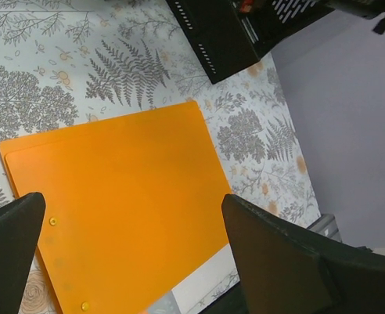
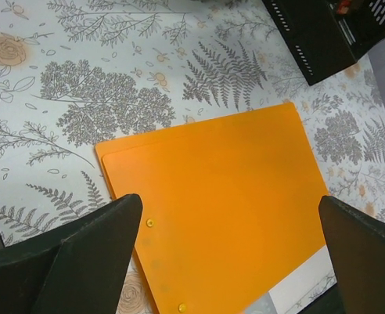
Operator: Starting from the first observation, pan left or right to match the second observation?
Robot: Left
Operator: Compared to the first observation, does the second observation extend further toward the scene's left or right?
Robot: Left
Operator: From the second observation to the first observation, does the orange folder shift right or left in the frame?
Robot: Left
